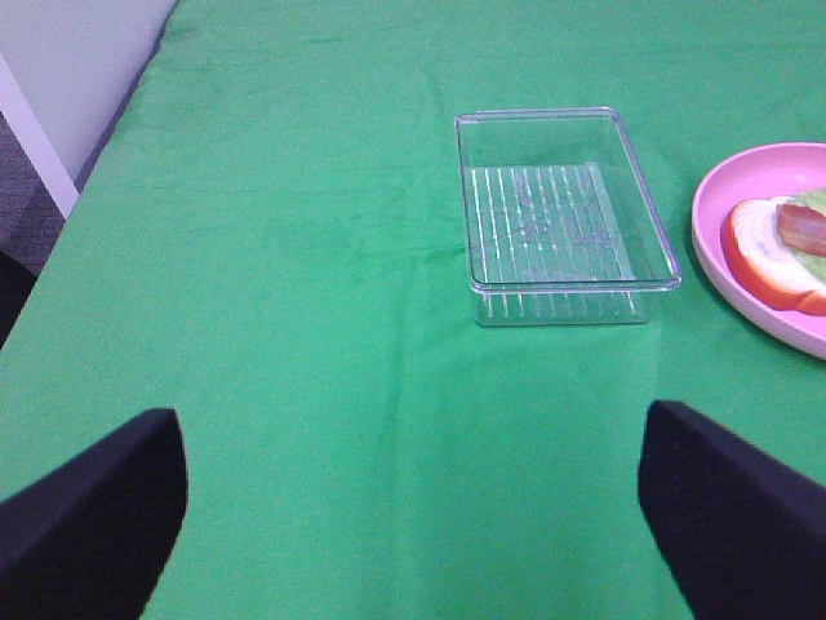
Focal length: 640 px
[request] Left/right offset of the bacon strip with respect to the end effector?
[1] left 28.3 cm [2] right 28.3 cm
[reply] 2
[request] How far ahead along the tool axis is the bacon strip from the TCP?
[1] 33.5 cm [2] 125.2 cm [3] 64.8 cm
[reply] 1
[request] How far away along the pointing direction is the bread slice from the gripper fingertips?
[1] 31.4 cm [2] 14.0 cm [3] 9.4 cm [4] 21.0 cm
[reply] 1
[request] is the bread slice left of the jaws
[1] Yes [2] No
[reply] 2
